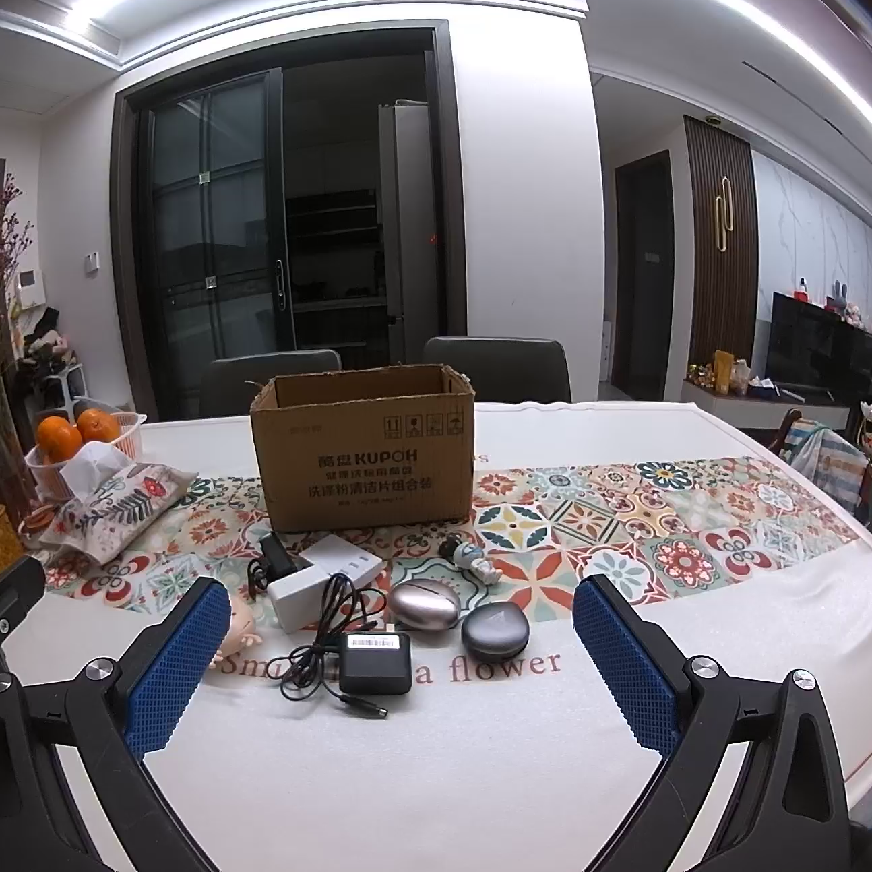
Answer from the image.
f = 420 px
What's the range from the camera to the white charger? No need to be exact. 0.32 m.
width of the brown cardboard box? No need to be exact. 0.23 m.
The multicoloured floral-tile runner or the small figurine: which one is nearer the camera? The small figurine.
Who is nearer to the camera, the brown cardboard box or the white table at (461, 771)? The white table.
